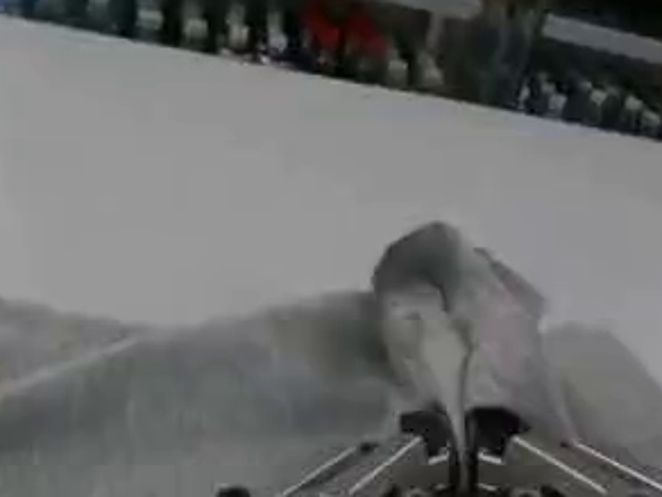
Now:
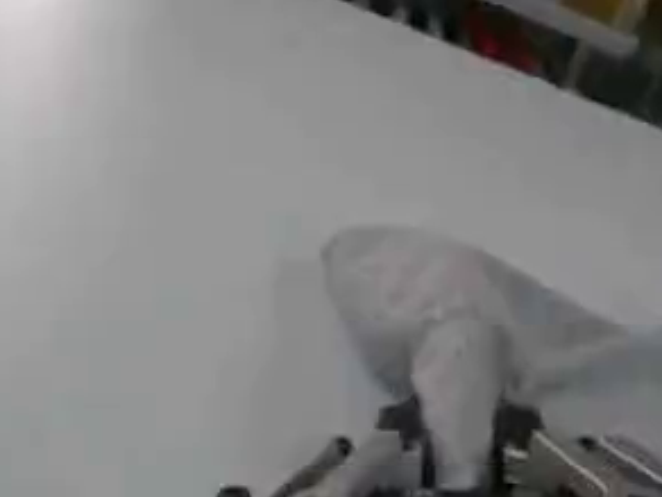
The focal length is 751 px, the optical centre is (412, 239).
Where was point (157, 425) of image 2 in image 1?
out of view
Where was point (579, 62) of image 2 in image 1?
[436, 35]
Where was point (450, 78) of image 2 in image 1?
[186, 95]
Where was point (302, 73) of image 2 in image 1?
out of view
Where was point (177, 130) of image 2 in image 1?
out of view
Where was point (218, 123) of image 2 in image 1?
out of view
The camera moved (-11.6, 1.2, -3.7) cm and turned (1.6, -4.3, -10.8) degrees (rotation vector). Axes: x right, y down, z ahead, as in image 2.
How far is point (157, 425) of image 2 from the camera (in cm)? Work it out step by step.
In image 1: out of view, so can't triangulate
Estimated depth: about 19.5 cm
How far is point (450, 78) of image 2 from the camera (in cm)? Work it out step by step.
In image 1: (186, 95)
Lens distortion: small
With the camera's turn undone = (186, 95) rotated by (-1.6, 4.3, 10.8) degrees = (275, 85)
Shift in x = 275 - 450 = -175 px
Pixels from centre = 275 - 412 = -137 px
Depth = (focal length * move right - pixels from centre * move ahead) / shift = (751 * (-11.6) - (-137) * (-3.7)) / (-175) = (-8711.6 - 506.9) / (-175) = -9218.5 / (-175) = 52.7 cm
